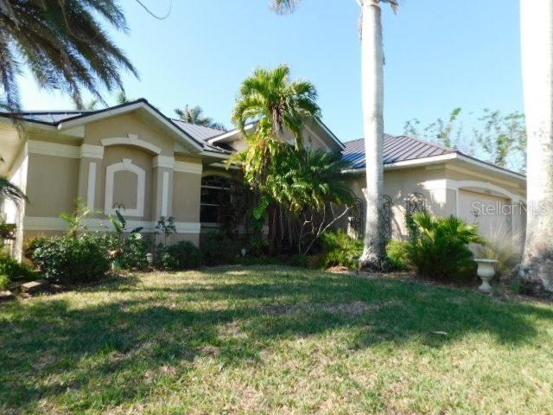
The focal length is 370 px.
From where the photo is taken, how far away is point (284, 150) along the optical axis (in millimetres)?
11695

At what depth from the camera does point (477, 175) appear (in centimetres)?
1325

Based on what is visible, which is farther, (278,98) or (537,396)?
(278,98)

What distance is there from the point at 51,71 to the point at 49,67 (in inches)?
3.3

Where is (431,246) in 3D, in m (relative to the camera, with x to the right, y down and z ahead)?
(3.85, 0.98, 9.12)

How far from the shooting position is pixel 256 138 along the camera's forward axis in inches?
459

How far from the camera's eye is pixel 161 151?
1139 cm

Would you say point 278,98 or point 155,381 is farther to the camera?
point 278,98

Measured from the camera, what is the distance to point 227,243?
39.2 ft

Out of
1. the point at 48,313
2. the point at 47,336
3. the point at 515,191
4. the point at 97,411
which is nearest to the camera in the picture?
the point at 97,411

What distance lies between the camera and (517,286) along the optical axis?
8109mm

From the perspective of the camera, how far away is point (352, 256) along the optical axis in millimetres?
10930

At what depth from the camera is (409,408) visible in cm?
309

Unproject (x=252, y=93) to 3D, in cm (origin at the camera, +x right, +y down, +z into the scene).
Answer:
(-76, -361, 1168)

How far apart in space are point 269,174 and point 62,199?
19.4 feet

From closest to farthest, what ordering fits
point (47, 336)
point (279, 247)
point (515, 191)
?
point (47, 336) → point (279, 247) → point (515, 191)

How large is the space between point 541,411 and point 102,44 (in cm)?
938

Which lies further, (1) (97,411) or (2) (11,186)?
(2) (11,186)

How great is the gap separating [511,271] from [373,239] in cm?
338

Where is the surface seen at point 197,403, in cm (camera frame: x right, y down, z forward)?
(-66, 163, 306)

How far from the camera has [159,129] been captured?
450 inches

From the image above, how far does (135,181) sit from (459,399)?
10.3m

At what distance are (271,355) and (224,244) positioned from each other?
26.2ft
